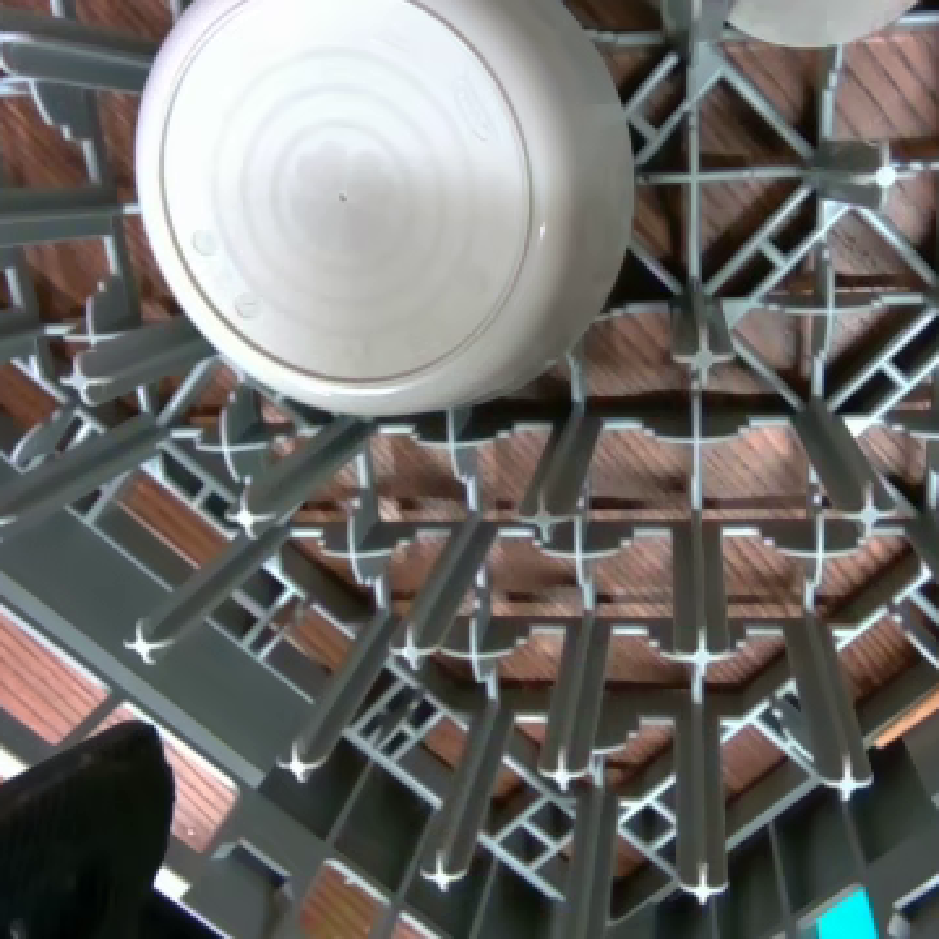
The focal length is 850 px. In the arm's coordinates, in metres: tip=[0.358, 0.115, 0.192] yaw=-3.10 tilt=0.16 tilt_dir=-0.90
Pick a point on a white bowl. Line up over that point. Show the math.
White bowl: pixel (387, 160)
Where the gripper would land: (633, 388)
Gap right in the image ≈ -0.049 m
Gap up in the image ≈ 0.067 m
Image right, in the arm's axes = (cos(yaw), sin(yaw)) = (cos(-3.10), sin(-3.10)) = (-0.999, -0.042)
Image up, in the arm's axes = (-sin(yaw), cos(yaw)) = (0.042, -0.999)
Move = gap right · image right + gap up · image up = -0.049 · (-0.999, -0.042) + 0.067 · (0.042, -0.999) = (0.052, -0.065) m
New position = tip + move = (0.358, 0.115) + (0.052, -0.065) = (0.410, 0.050) m
Length of the move = √(0.052² + (-0.065)²) = 0.083 m
Lined up before moving (within 0.02 m)? 0.083 ≥ 0.02, so no
